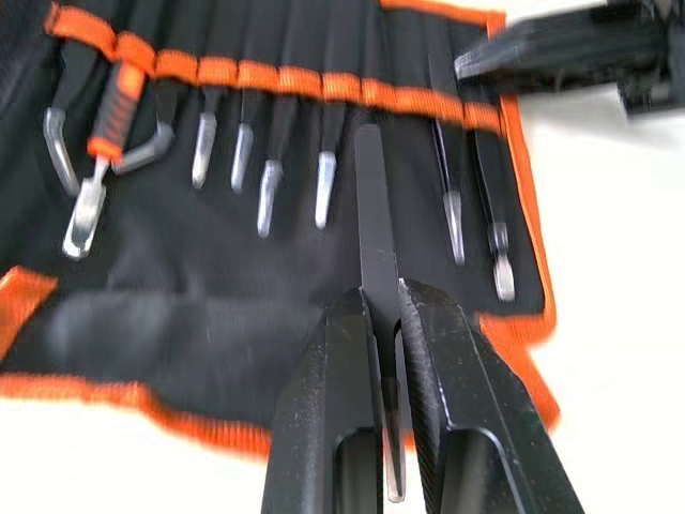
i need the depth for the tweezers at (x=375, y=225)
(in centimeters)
11.4 centimeters.
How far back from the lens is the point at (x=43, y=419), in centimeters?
11.1 centimeters.
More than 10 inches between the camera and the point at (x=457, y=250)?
No.
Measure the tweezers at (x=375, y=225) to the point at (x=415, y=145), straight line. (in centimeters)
7.0 centimeters.
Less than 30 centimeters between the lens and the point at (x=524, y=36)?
Yes.
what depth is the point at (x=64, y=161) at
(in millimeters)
129 millimeters.
